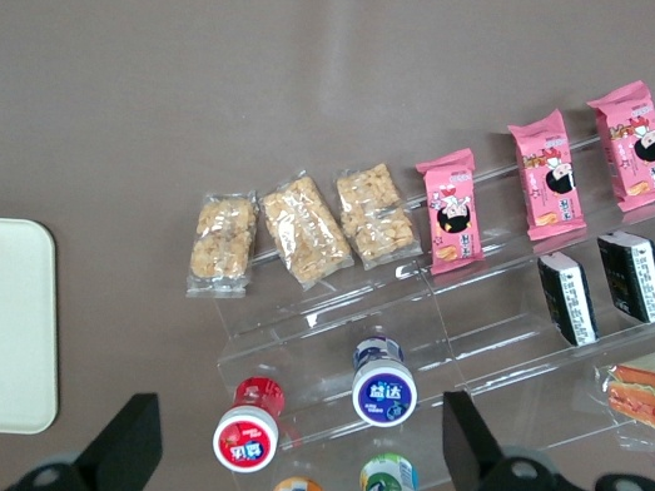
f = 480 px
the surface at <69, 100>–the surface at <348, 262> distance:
0.37 metres.
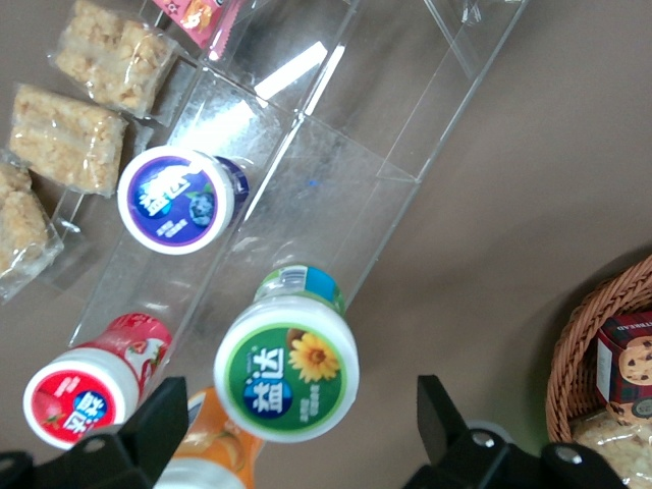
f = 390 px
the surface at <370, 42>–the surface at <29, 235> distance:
0.33 metres.
